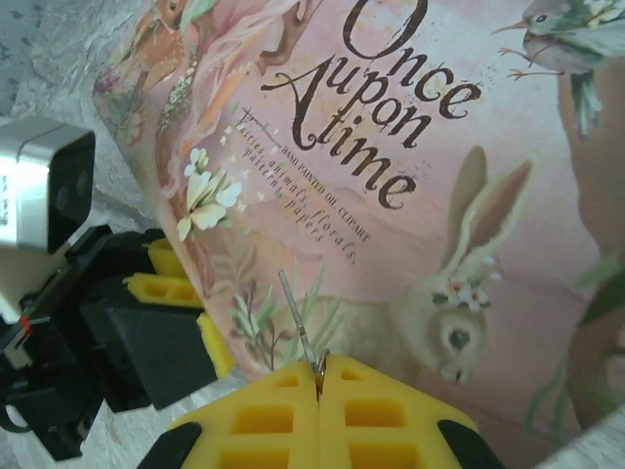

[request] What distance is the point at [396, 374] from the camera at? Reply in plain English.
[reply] Looking through the camera, the point at [396, 374] is about 9.3 cm away.
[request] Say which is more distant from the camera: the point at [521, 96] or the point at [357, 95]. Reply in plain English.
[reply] Of the point at [521, 96] and the point at [357, 95], the one with the larger depth is the point at [357, 95].
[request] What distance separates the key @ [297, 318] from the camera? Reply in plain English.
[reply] The estimated depth of the key @ [297, 318] from the camera is 10.6 cm.
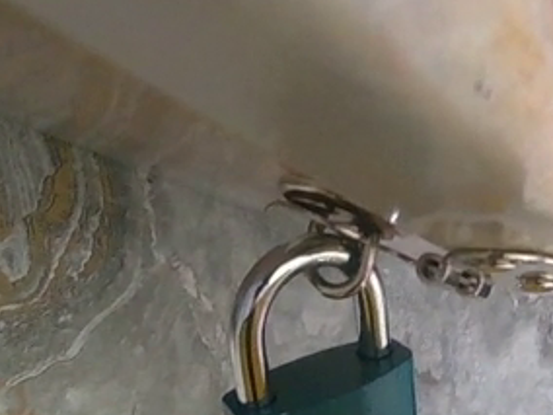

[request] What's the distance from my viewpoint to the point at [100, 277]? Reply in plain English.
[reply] From the lens, the point at [100, 277] is about 13.6 cm away.
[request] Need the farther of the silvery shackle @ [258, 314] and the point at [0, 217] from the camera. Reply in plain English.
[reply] Of the silvery shackle @ [258, 314] and the point at [0, 217], the camera is farther from the point at [0, 217].
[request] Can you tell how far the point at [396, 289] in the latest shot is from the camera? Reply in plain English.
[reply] The camera sees the point at [396, 289] in the latest shot at a depth of 23.0 cm.
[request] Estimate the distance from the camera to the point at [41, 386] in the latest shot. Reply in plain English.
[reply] As far as I can tell, the point at [41, 386] in the latest shot is 13.0 cm from the camera.
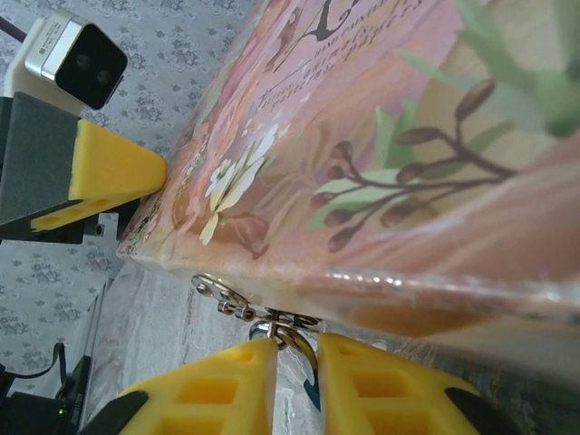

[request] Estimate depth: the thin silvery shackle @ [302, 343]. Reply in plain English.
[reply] Along the camera's viewing axis, the thin silvery shackle @ [302, 343] is 9.9 cm out.
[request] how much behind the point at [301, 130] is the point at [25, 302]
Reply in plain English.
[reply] The camera's distance to the point at [25, 302] is greater than its distance to the point at [301, 130] by 56.0 cm.
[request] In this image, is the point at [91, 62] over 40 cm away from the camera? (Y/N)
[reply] N
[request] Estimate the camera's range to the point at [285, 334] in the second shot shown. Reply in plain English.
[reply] The point at [285, 334] in the second shot shown has a depth from the camera of 18.6 cm.
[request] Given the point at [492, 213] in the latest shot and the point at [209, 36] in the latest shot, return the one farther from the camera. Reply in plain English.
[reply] Comparing how far the point at [492, 213] in the latest shot and the point at [209, 36] in the latest shot are from the camera, the farther is the point at [209, 36] in the latest shot.
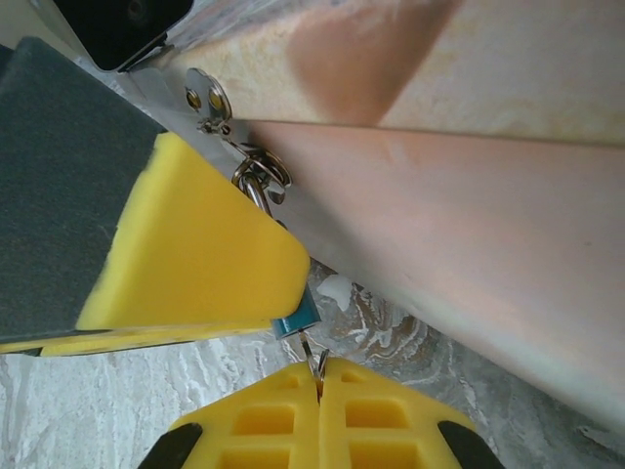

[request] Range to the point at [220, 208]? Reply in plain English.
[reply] Along the camera's viewing axis, the point at [220, 208] is 7.1 cm out.
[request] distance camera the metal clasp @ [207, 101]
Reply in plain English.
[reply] The camera sees the metal clasp @ [207, 101] at a depth of 8.9 cm.
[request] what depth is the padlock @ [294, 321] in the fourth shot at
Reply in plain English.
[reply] The padlock @ [294, 321] in the fourth shot has a depth from the camera of 8.3 cm.
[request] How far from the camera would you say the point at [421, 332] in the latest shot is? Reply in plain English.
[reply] The depth at the point at [421, 332] in the latest shot is 16.3 cm.
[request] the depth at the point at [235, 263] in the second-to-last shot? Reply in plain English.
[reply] The camera is separated from the point at [235, 263] in the second-to-last shot by 7.0 cm.
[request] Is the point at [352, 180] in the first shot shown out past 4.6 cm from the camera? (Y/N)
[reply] Y
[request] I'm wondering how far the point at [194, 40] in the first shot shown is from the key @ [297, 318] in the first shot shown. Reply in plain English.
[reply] From the key @ [297, 318] in the first shot shown to the point at [194, 40] in the first shot shown it is 13.1 cm.
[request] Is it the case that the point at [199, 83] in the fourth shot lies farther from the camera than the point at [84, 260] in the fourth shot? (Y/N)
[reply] Y
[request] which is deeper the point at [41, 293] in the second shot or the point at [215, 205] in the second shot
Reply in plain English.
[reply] Between the point at [41, 293] in the second shot and the point at [215, 205] in the second shot, the greater distance from the camera belongs to the point at [215, 205] in the second shot.
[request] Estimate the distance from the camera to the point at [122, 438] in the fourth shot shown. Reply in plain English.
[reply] The point at [122, 438] in the fourth shot shown has a depth from the camera of 21.5 cm.
